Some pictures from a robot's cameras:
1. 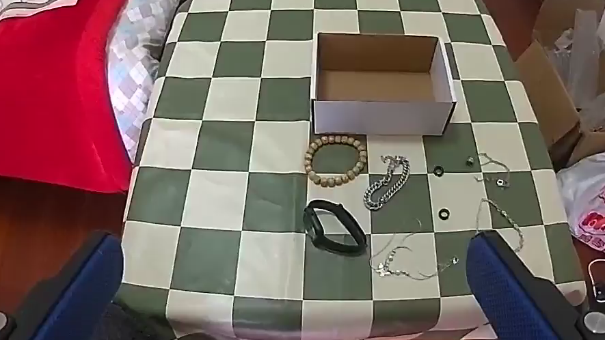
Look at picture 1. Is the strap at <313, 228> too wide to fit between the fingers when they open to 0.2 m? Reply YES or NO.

NO

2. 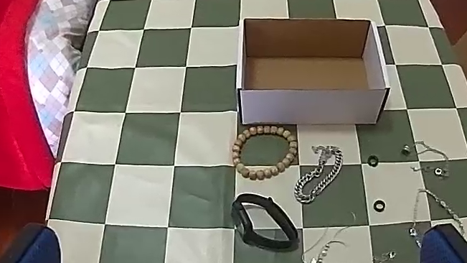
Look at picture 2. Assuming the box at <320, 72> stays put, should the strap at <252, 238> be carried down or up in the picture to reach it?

up

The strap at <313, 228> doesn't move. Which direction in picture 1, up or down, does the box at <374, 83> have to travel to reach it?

down

